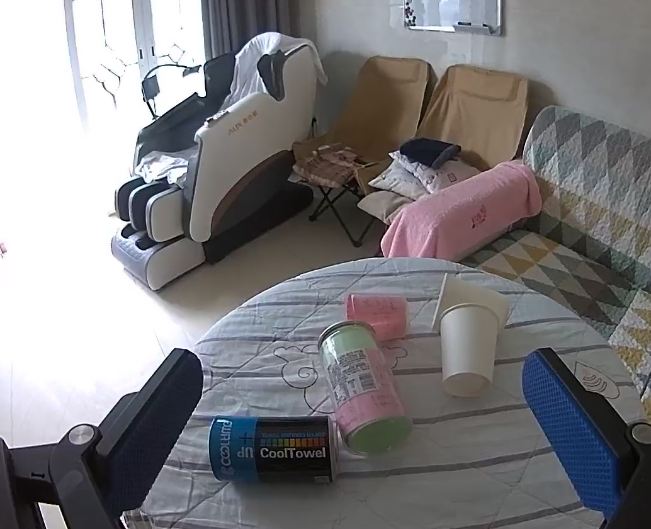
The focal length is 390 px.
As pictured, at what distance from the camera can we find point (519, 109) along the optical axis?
1.32 metres

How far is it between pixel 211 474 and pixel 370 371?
0.19 meters

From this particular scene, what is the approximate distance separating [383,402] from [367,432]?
30 mm

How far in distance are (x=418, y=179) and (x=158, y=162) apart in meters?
1.34

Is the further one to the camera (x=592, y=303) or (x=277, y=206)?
(x=277, y=206)

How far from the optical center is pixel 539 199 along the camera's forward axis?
1.22 meters

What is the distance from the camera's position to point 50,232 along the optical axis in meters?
2.38

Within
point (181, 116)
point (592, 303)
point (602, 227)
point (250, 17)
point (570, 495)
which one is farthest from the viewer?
point (250, 17)

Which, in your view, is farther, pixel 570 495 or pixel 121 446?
pixel 570 495

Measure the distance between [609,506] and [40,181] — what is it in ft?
10.04

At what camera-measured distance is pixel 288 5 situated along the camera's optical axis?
2368 mm

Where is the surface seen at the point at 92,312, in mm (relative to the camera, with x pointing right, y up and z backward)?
(-1165, -251, -1674)

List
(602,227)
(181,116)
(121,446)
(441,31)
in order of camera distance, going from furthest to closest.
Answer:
(181,116), (441,31), (602,227), (121,446)

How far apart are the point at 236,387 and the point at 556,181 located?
1.25 m

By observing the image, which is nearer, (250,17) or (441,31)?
(441,31)

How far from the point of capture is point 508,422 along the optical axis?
13.81 inches

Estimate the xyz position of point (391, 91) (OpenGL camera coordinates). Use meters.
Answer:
(0.341, 0.923, -1.910)

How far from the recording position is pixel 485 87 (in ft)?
4.73

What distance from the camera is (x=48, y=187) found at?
2.24 m

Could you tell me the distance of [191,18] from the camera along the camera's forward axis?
7.427 ft

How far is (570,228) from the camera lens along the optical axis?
116.0cm

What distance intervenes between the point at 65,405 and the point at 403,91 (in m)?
2.15

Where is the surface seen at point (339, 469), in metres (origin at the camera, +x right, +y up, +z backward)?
(0.010, -0.197, -0.336)
